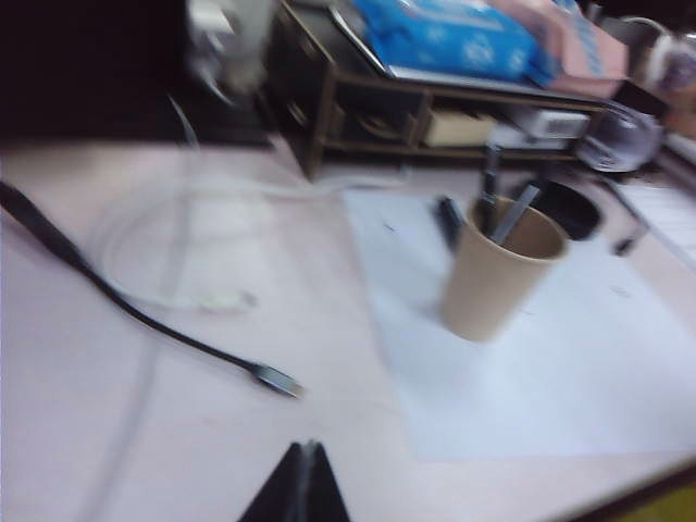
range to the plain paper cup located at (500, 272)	0.334 m
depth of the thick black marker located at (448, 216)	0.502 m
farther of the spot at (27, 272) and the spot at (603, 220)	the spot at (603, 220)
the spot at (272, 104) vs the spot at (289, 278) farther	the spot at (272, 104)
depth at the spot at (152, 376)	0.296 m
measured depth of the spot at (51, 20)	0.327 m
